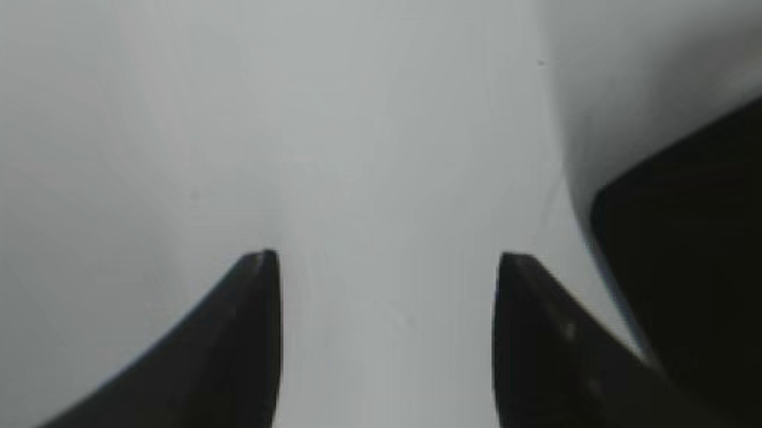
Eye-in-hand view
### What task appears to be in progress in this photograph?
The specific task cannot be determined, as nothing is visibly being handled.

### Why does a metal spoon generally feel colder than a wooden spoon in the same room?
Metal conducts heat away from the hand more quickly than wood does.

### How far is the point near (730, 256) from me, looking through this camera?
Roughly 24.2 centimeters.

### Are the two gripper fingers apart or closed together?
The two gripper fingers are apart.

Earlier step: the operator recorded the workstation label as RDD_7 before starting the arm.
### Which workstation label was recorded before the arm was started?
RDD_7

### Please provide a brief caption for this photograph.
Gripper above a pale surface beside a black object

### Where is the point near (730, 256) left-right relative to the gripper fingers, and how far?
Roughly 11.7 centimeters right for the point near (730, 256).

